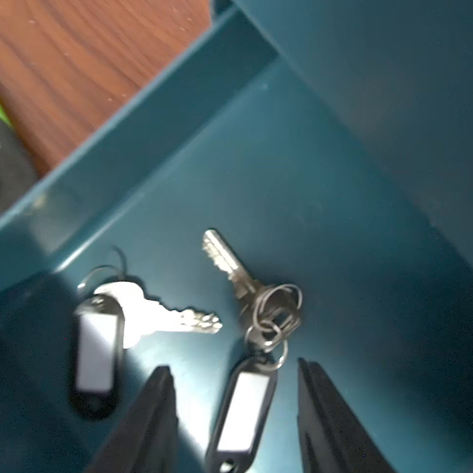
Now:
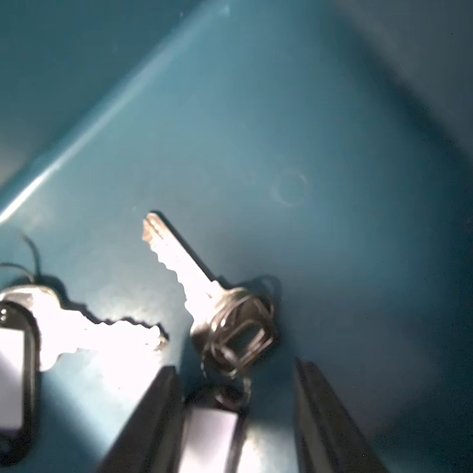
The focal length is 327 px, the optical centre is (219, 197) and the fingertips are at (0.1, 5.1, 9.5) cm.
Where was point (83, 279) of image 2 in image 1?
[158, 278]
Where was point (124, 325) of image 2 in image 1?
[188, 313]
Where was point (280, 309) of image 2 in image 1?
[303, 300]
